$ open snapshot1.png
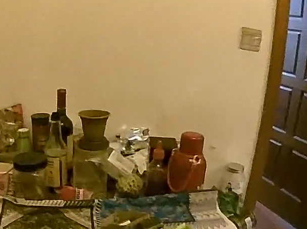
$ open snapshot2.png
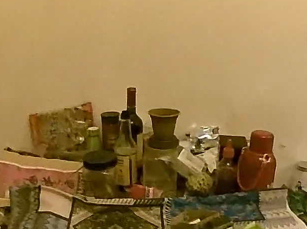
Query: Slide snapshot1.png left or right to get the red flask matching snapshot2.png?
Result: right
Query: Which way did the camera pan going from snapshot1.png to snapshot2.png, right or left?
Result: left
